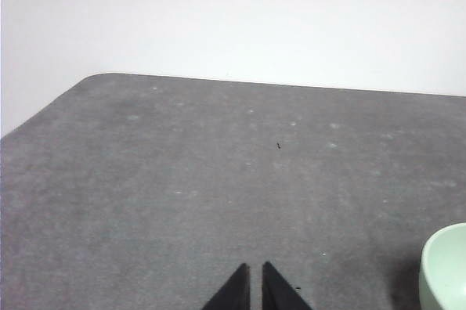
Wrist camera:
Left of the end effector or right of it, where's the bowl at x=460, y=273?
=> right
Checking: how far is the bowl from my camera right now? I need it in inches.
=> 11 inches
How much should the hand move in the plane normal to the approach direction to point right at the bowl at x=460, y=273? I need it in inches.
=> 6 inches to the right, then 3 inches down
